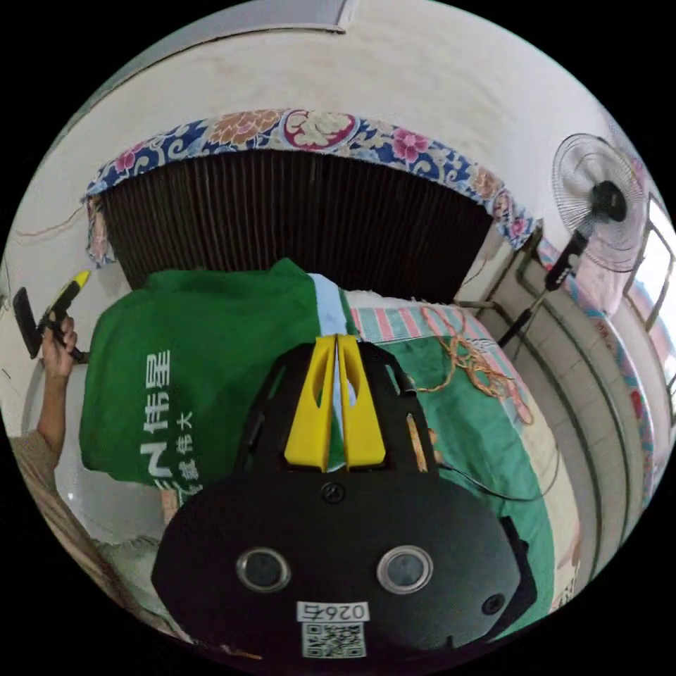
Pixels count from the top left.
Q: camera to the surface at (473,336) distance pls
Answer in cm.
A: 67.5 cm.
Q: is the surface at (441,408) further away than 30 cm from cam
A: Yes.
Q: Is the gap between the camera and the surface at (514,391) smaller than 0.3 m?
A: No.
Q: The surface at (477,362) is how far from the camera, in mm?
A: 552 mm.
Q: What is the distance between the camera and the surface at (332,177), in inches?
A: 16.6 in.
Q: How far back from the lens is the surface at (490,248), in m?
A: 0.835 m.
